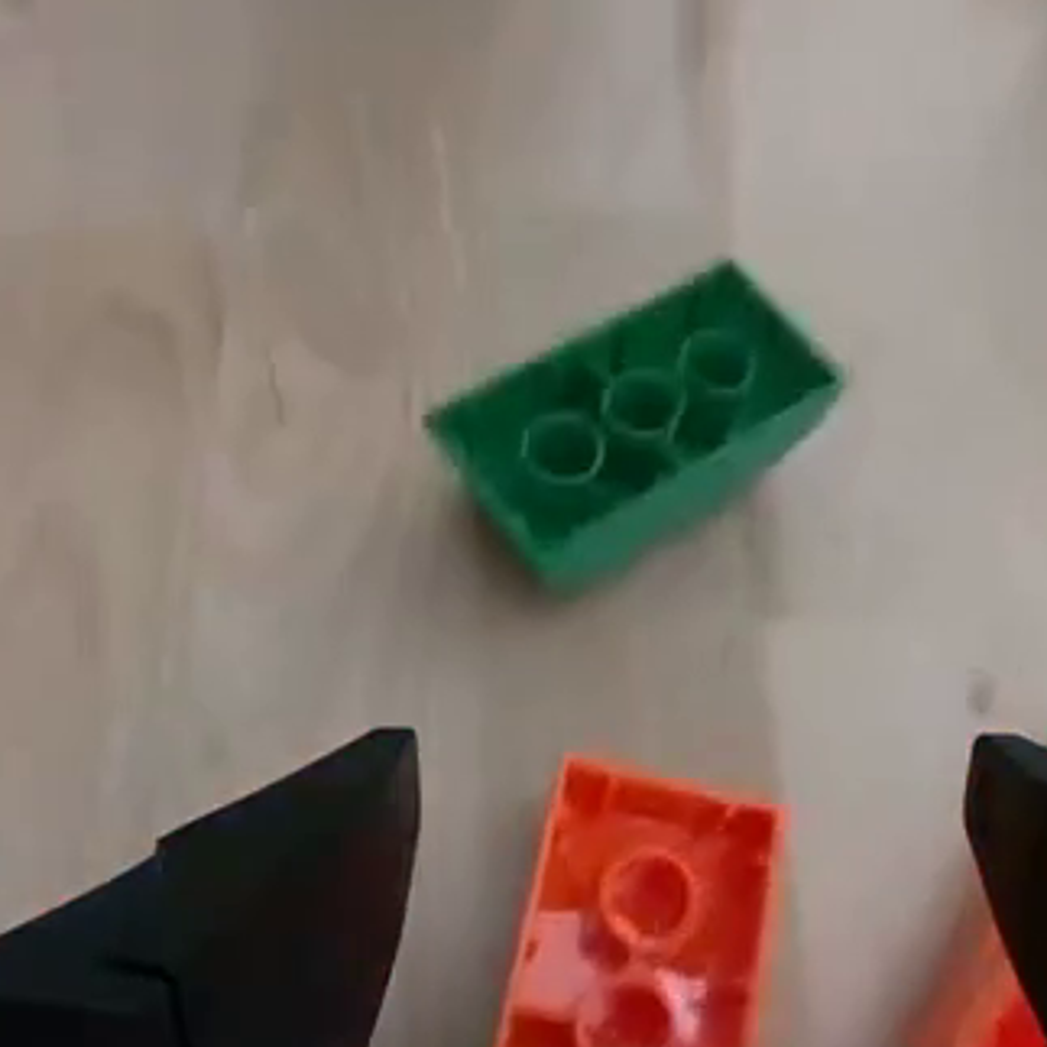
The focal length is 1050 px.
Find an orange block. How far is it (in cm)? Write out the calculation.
Pixel: (633, 977)
Edge pixels: (518, 960), (757, 1018)
Size in the image = sqrt((757 - 518)^2 + (1018 - 960)^2) = 246 px
True size: about 3.1 cm
Distance from the camera = focal length * true size / size in the image = 1050 * 3.1 / 246 = 13.2 cm
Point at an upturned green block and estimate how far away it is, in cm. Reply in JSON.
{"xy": [633, 426], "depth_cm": 17.4}
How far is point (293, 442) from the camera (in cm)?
18.5
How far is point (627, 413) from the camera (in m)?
0.173
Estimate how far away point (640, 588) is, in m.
0.181
